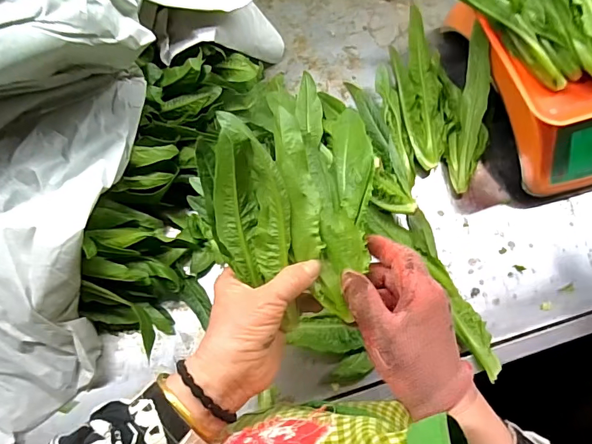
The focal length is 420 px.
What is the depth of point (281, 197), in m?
0.294
